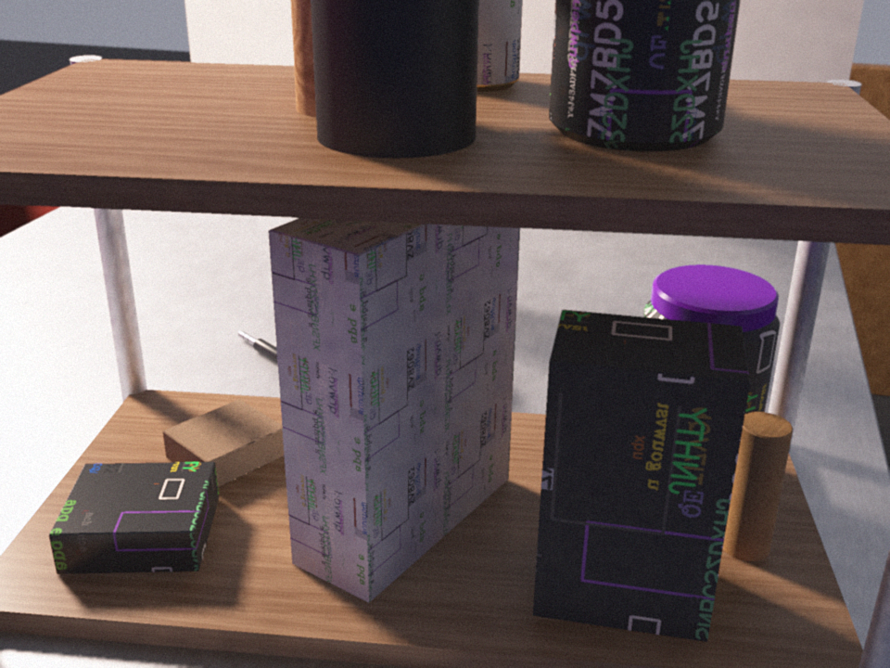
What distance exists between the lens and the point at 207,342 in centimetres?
89.1

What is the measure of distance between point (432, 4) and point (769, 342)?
1.002 feet

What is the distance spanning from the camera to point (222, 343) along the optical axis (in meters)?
0.889

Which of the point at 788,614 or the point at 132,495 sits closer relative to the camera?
the point at 788,614

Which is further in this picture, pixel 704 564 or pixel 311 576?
pixel 311 576

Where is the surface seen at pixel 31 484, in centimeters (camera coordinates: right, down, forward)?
(-28.9, 10.5, 69.0)

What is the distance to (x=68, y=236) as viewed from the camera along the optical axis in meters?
1.132

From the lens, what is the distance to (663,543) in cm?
51.5

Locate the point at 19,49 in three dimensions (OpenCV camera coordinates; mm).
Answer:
(-2376, -1589, 5518)

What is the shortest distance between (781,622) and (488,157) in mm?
309

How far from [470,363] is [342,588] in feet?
0.494

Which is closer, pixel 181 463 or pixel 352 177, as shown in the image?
pixel 352 177

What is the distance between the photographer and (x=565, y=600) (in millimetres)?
544

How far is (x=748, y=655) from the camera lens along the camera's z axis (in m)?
0.529

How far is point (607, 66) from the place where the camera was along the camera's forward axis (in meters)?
0.459

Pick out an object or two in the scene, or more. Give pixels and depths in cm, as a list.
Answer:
- plug [260,346]: 86.3 cm

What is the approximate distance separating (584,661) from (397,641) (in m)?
0.101

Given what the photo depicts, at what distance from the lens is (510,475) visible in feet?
2.227
